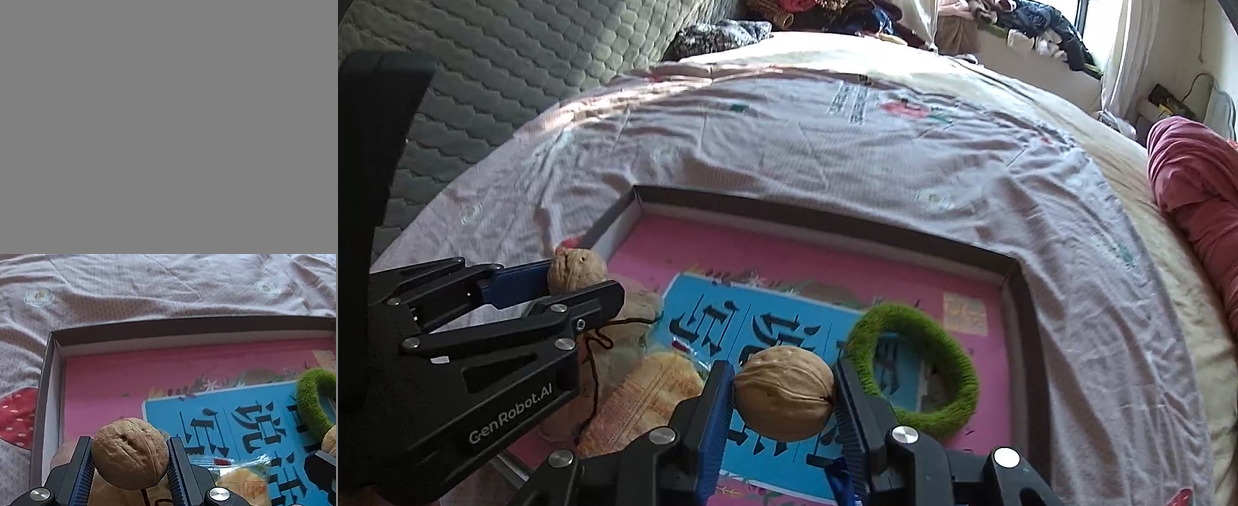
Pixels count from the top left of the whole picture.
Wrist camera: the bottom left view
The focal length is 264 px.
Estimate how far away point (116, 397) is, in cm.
19.9
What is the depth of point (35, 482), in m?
0.133
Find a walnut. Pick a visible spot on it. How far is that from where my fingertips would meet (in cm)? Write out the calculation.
Where the fingertips would meet: at (132, 445), depth ≈ 13.1 cm
Walnut: at (129, 453), depth ≈ 10.1 cm
Forward = object depth - fingertip depth = 10.1 - 13.1 = -3.0 cm
Right of the fingertips ≈ -0.1 cm
Down from the fingertips ≈ -0.4 cm
Distance = √(forward² + right² + down²) = √((-3.0)² + (-0.1)² + (-0.4)²) = 3.0 cm
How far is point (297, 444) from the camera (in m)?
0.168
